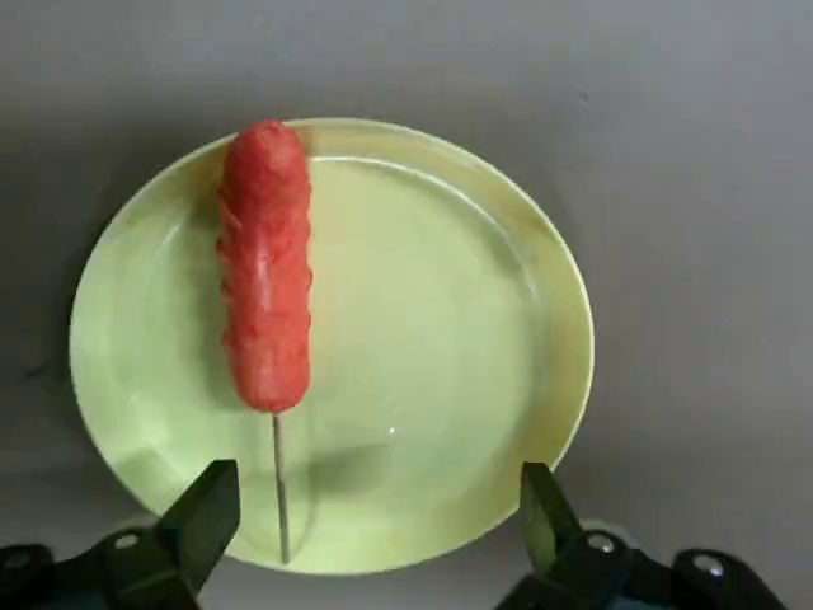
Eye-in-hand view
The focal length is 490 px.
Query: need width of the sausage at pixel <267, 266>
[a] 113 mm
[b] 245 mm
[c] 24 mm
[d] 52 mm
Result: c
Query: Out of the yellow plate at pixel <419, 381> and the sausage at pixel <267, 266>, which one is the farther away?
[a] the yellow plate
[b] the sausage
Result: a
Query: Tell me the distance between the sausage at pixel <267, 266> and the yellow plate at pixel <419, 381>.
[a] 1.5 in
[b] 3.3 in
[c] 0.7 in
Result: b
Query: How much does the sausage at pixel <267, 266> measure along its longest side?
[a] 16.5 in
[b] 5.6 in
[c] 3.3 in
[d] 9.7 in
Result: c
